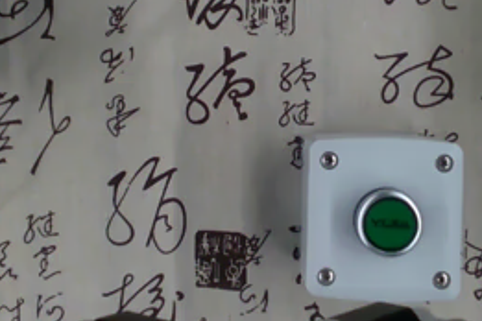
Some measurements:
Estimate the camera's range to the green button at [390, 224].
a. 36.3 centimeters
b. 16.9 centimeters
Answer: a
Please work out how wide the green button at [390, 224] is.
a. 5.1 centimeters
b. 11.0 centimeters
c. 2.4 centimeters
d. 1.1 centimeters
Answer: c
